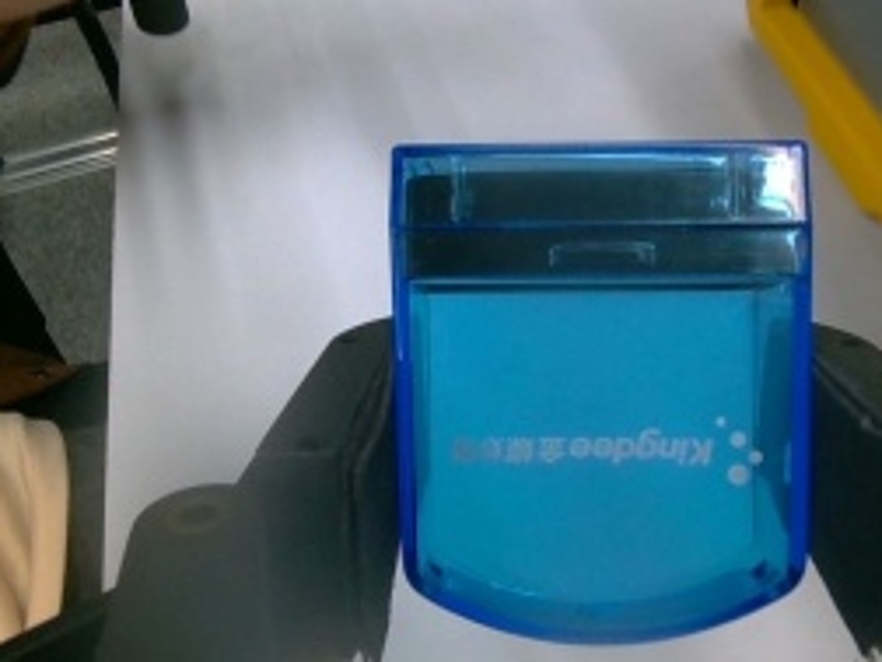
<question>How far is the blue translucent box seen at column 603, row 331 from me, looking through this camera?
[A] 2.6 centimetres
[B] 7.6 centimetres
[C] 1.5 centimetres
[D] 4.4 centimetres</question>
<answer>B</answer>
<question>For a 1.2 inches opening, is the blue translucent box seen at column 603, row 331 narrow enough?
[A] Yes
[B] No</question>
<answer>B</answer>
